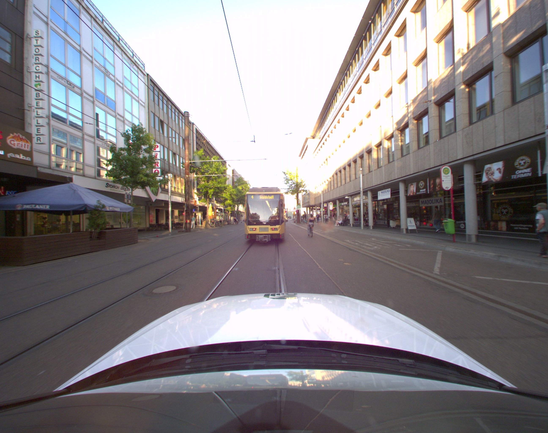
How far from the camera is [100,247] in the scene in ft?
33.1

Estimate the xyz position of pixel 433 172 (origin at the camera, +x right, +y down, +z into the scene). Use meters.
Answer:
(9.54, -2.57, 12.52)

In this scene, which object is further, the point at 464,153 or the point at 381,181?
the point at 381,181

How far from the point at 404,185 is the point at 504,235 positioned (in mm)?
7709

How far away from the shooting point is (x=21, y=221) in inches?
445

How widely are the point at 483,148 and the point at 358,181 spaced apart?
13047 mm

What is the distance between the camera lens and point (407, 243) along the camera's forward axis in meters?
10.4

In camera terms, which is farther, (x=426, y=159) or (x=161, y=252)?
(x=426, y=159)

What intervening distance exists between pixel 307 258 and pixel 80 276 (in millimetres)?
6857

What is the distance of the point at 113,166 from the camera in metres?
13.7

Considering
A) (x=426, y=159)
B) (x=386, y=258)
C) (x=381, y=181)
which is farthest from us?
(x=381, y=181)

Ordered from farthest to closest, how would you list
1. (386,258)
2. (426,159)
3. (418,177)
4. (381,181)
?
(381,181), (418,177), (426,159), (386,258)

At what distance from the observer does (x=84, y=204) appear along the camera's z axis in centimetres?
920

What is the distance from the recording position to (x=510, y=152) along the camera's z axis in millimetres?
8651

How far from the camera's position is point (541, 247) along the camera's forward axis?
20.1 ft

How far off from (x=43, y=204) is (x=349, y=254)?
526 inches

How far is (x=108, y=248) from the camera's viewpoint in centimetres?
1057

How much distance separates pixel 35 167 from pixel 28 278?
739cm

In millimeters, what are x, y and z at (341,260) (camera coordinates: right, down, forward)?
(2251, 1567, 7188)

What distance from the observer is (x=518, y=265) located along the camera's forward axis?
5.82 m

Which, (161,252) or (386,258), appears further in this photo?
(161,252)

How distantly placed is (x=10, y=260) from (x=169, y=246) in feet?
18.0

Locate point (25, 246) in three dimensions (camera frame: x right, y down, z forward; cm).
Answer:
(-872, 106, 709)
